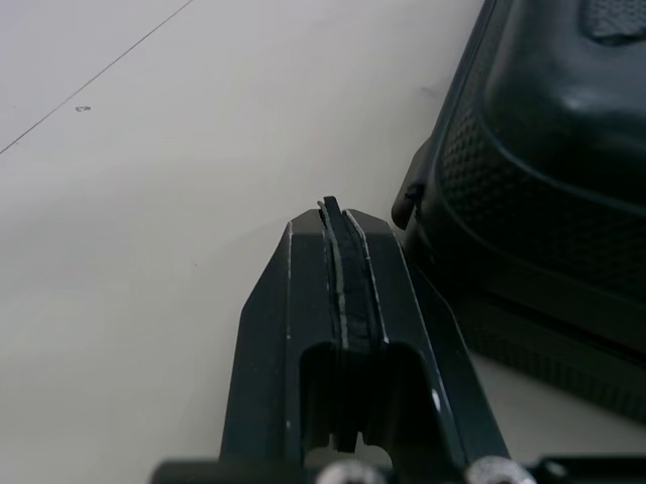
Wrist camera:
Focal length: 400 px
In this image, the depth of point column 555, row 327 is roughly 2.6 inches.
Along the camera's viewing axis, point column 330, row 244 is 2.7 inches out.
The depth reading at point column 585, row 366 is 2.8 inches.
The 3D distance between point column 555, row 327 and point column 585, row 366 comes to 0.5 inches.
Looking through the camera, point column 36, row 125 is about 5.7 inches away.
